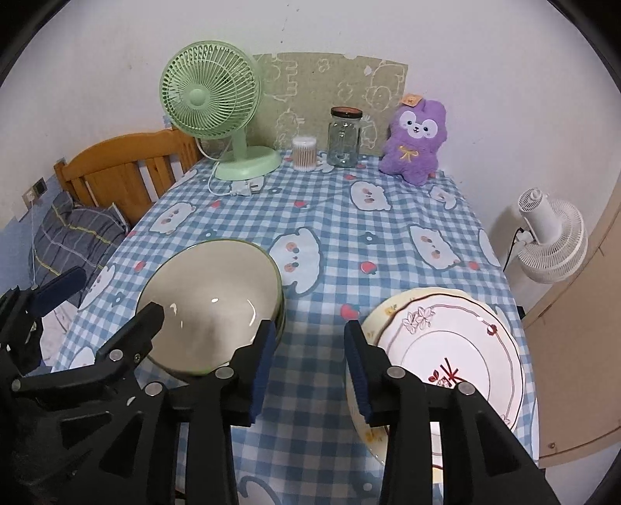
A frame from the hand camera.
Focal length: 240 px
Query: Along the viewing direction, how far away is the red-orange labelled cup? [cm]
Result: I'd need a view that shows the red-orange labelled cup, and this one doesn't.
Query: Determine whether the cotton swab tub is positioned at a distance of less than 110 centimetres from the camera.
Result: Yes.
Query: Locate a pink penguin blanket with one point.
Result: The camera can't see the pink penguin blanket from here.
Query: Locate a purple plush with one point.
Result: <415, 139>
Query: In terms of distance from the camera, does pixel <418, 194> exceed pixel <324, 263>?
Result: Yes.
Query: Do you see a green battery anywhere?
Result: No.
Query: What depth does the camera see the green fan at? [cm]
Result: I'd say 32.3 centimetres.
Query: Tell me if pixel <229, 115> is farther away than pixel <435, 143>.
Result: No.
